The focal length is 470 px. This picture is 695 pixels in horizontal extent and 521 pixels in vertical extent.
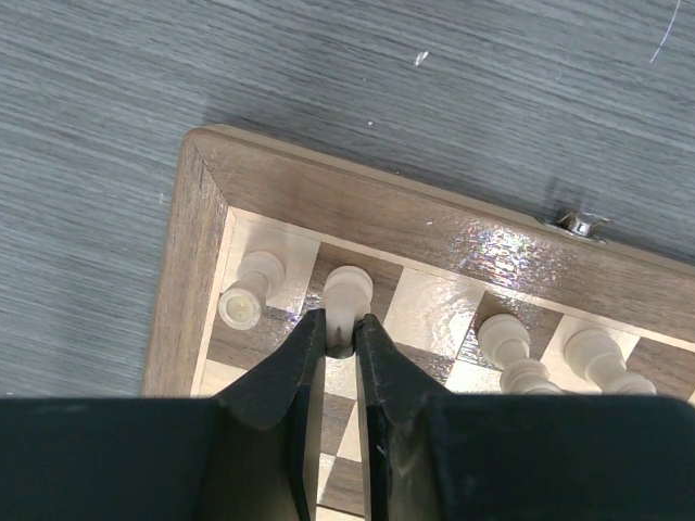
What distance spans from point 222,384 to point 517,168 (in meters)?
0.142

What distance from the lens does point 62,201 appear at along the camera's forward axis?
0.626 feet

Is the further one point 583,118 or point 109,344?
point 109,344

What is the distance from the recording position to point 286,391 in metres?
0.082

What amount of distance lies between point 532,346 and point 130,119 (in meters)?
0.174

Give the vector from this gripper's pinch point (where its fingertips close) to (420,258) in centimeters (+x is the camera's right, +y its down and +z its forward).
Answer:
(2.8, -2.0, 1.6)

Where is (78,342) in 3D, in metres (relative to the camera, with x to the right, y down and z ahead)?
(-0.123, 0.038, 0.214)

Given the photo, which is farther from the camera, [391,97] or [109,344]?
[109,344]

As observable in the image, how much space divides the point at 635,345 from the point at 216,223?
159 mm

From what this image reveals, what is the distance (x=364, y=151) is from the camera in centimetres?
17.8

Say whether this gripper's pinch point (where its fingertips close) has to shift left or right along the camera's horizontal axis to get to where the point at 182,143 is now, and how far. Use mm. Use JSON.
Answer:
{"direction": "left", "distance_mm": 52}

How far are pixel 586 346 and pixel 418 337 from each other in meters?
0.059

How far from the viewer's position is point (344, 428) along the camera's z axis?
0.628ft

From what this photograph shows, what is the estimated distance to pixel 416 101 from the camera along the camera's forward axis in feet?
0.560

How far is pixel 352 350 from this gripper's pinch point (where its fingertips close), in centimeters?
1.1

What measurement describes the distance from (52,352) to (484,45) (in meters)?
0.226

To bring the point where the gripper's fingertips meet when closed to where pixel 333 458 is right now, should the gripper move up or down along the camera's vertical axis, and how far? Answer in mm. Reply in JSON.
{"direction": "down", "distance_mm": 64}

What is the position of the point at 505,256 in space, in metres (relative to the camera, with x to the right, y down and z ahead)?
(0.055, -0.001, 0.163)

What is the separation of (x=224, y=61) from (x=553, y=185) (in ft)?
0.428

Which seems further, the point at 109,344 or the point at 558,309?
the point at 109,344

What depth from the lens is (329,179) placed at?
0.516ft

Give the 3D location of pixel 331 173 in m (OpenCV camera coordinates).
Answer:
(-0.005, -0.029, 0.156)

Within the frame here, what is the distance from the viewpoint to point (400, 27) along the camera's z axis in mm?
163

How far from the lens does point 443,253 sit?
0.164 m

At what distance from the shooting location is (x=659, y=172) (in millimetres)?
175
